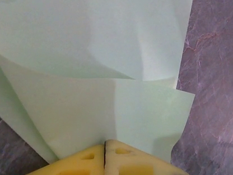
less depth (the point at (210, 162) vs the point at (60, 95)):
The point at (60, 95)
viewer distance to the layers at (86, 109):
3.4 inches
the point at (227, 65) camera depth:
6.8 inches
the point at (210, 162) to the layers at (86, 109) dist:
5.1 inches
